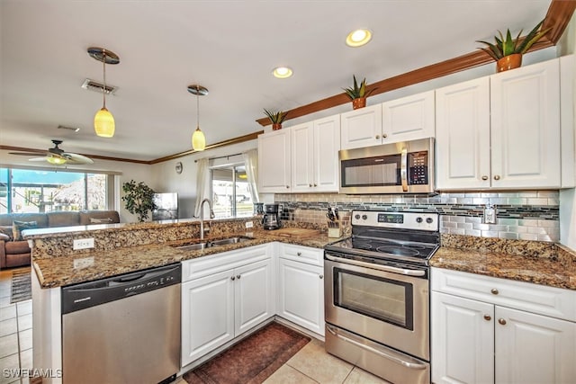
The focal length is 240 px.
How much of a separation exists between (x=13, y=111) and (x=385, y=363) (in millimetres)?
4910

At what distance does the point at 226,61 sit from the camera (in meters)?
1.96

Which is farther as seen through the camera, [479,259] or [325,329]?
[325,329]

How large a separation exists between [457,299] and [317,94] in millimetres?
2205

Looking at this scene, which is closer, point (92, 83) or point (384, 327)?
point (384, 327)

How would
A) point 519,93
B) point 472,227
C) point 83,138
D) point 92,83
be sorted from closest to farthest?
1. point 519,93
2. point 472,227
3. point 92,83
4. point 83,138

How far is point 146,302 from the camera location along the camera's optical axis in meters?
1.54

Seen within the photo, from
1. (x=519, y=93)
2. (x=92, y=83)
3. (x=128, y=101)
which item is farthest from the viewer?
(x=128, y=101)

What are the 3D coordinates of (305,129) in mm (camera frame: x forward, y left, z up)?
(2631, -192, 678)

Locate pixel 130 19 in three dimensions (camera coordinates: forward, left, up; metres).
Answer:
(1.46, 0.95, 1.05)

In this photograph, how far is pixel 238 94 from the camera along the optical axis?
8.62 feet

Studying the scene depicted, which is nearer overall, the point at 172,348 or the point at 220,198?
the point at 172,348

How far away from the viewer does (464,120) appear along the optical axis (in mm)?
1725

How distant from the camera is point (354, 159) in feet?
7.33

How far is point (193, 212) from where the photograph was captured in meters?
5.73

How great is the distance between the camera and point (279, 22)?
1519mm

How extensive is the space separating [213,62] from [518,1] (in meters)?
2.02

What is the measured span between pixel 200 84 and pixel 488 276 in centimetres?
273

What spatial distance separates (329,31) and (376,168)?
43.8 inches

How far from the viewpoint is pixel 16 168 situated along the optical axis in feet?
17.4

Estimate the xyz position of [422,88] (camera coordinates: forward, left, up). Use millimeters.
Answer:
(2170, -1212, 932)

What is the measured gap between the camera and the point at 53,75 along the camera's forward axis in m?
2.15

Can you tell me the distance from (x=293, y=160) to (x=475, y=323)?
2.02 metres
